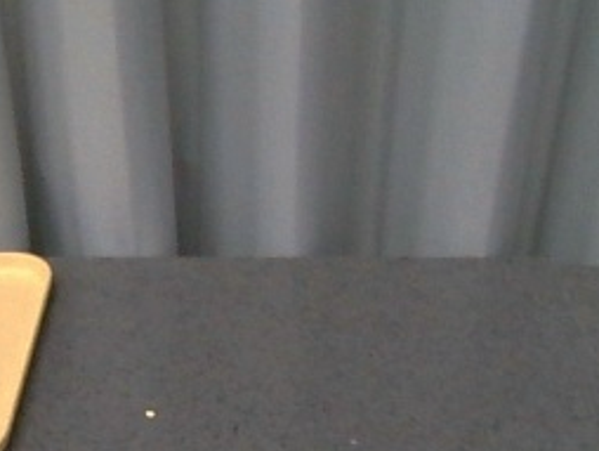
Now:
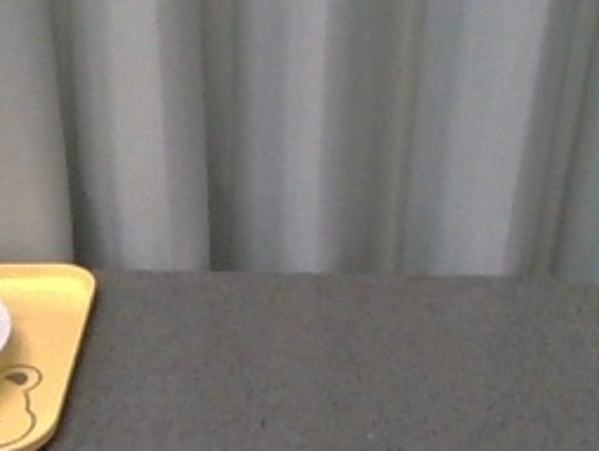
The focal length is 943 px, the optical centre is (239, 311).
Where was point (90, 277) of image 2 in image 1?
[46, 267]
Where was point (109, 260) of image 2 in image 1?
[68, 247]
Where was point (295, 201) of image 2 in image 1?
[267, 181]
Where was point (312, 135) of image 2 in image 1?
[284, 110]
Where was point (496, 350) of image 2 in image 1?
[485, 342]
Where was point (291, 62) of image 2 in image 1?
[260, 30]
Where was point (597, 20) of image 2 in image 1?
out of view
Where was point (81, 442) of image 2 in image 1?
out of view
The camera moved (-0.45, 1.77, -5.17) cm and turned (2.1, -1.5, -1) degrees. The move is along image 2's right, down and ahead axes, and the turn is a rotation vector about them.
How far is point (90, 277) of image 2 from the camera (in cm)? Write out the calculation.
Match in image 1: (46, 267)
Lens distortion: small
Corrected for the turn = (46, 267) rotated by (-2.1, 1.5, 1) degrees = (72, 299)
Disparity in y = 299 - 277 = 22 px
Pixels from centre = 299 - 311 = -12 px
Depth = (focal length * move down - pixels from centre * move ahead) / disparity = (943 * 1.77 - (-12) * (-5.17)) / 22 = (1669.11 - 62.04) / 22 = 1607.07 / 22 = 73.0 cm
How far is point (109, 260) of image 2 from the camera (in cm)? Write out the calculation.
Match in image 1: (68, 247)
Lens distortion: small
Corrected for the turn = (68, 247) rotated by (-2.1, 1.5, 1) degrees = (95, 279)
Disparity in y = 279 - 260 = 19 px
Pixels from centre = 279 - 311 = -32 px
Depth = (focal length * move down - pixels from centre * move ahead) / disparity = (943 * 1.77 - (-32) * (-5.17)) / 19 = (1669.11 - 165.44) / 19 = 1503.67 / 19 = 79.1 cm
